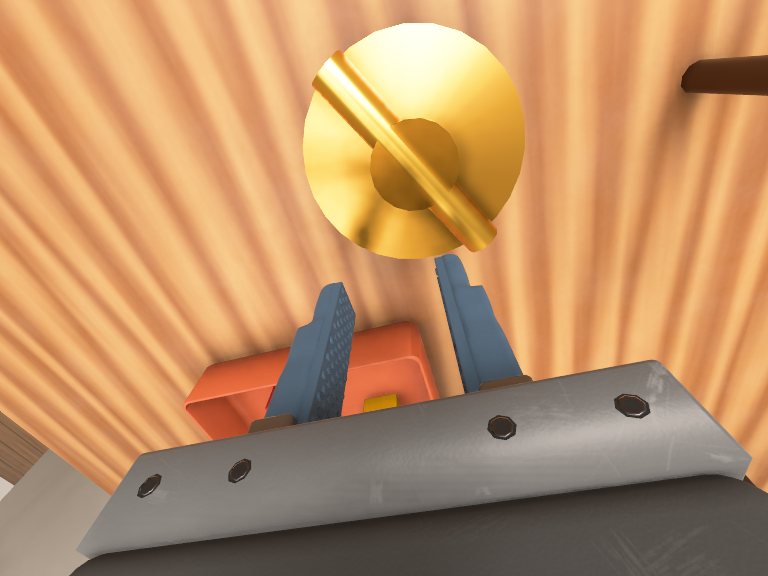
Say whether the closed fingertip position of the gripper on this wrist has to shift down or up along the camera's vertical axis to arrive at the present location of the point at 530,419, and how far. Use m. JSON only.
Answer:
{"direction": "down", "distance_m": 0.023}

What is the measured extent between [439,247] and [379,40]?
8.9 centimetres

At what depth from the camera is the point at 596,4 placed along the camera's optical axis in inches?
7.57

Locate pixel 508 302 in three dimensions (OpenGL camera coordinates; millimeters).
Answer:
(109, -13, -298)

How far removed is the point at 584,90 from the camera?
214 millimetres

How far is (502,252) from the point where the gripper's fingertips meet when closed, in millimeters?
152

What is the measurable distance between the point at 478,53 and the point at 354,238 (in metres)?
0.09

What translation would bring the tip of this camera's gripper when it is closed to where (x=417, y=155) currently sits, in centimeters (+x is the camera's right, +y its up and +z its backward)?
(0.9, 5.2, 2.0)

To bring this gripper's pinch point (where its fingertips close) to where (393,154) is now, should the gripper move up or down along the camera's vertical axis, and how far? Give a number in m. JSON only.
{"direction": "up", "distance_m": 0.052}

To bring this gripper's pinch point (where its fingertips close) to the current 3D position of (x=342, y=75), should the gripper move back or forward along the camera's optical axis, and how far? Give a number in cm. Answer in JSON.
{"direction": "back", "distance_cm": 3.4}

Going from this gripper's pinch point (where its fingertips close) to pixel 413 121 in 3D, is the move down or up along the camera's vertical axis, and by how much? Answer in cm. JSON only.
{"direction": "up", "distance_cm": 6.3}

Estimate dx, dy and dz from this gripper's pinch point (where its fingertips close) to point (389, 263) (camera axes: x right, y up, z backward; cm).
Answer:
(0.0, 2.0, -12.6)

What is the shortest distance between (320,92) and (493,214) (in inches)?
3.58

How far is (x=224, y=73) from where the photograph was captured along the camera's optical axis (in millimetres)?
213

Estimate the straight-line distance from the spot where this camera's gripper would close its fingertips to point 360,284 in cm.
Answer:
13.9

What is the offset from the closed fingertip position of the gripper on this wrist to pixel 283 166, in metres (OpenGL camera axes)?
(-0.076, 0.087, -0.087)

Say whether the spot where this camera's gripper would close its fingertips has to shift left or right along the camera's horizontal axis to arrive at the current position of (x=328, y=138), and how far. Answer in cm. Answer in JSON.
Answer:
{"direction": "left", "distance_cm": 2.8}

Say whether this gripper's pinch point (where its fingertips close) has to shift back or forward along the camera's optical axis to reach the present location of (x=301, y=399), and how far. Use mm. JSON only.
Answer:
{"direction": "back", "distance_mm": 58}

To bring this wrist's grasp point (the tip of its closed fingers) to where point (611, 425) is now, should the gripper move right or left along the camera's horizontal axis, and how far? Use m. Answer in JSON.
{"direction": "right", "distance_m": 0.032}

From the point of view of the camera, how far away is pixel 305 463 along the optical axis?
6.3 centimetres
